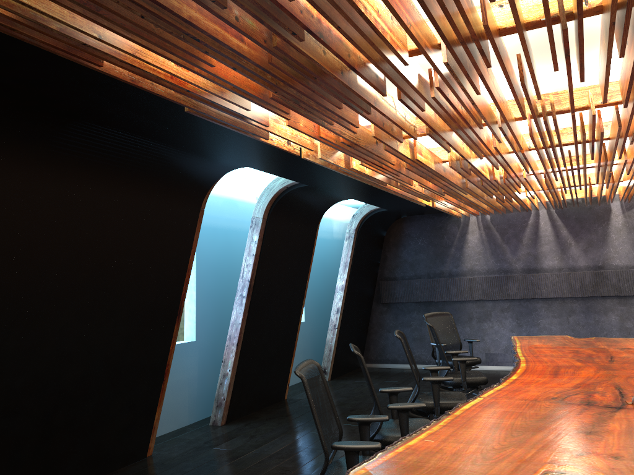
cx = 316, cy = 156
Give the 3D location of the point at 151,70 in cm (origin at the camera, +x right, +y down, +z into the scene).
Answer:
(-91, -47, 299)

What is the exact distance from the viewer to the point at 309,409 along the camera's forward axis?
305 inches

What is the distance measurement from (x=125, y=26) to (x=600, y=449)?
126 inches

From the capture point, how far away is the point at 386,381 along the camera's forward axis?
9.60 meters

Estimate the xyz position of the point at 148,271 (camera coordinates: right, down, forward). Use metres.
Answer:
(-1.72, 1.18, 5.55)

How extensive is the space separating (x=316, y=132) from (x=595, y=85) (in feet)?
7.86

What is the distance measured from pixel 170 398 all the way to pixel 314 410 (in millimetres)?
4379

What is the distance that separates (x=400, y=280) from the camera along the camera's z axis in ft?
37.4

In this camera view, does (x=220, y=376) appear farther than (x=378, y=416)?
Yes

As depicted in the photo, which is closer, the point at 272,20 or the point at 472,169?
the point at 272,20

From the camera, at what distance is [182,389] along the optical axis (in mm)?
7210

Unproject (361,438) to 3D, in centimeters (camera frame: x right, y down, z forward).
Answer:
(31, 198, 381)

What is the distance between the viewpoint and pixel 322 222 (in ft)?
38.9

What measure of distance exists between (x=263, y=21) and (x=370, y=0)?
519 mm

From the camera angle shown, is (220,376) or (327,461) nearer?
(327,461)

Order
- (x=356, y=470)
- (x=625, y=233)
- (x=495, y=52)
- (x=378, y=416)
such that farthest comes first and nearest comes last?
1. (x=625, y=233)
2. (x=378, y=416)
3. (x=495, y=52)
4. (x=356, y=470)

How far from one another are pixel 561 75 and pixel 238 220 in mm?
5553

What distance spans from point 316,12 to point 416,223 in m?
9.28

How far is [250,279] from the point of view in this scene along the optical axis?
7288 mm

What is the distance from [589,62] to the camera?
488cm

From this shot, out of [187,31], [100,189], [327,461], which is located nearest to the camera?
[187,31]

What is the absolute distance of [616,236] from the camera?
9806 millimetres

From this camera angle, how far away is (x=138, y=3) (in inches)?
88.6
